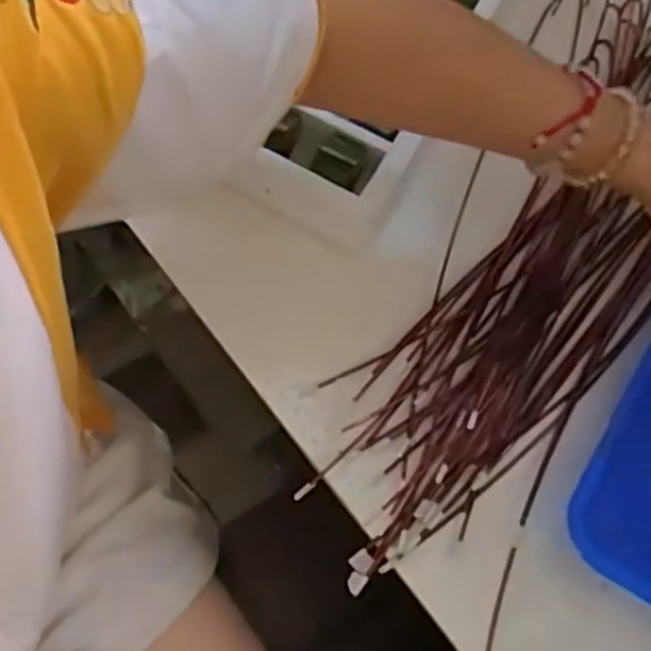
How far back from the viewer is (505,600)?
0.417m

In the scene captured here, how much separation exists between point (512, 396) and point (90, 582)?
29.9cm

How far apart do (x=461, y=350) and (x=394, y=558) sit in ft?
0.439

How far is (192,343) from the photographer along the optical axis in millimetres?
1015

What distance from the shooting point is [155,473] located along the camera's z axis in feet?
1.764

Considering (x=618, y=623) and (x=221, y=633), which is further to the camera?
(x=221, y=633)

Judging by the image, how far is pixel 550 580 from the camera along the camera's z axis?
42.0 cm

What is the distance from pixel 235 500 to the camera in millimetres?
1050

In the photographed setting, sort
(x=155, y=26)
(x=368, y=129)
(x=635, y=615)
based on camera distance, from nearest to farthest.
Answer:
1. (x=155, y=26)
2. (x=635, y=615)
3. (x=368, y=129)

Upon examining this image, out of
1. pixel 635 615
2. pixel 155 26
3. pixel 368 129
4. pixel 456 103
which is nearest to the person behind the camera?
pixel 155 26

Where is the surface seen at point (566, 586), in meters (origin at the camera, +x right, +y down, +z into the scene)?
(0.133, 0.146, 0.419)

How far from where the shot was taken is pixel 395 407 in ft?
1.452

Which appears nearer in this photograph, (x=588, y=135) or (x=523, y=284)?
(x=588, y=135)

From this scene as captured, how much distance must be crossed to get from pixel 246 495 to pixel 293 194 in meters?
0.682

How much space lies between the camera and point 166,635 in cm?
48.2

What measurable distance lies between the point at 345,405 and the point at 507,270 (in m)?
0.145

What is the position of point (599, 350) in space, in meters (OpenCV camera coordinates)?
(0.173, 0.016, 0.477)

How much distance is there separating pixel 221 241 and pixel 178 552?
0.709 feet

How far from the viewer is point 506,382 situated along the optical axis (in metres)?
0.464

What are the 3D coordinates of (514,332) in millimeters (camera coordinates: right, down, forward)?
(120, 4, 477)

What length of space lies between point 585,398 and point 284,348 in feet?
0.613

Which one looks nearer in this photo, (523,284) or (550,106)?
(550,106)

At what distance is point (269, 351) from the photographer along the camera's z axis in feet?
1.488
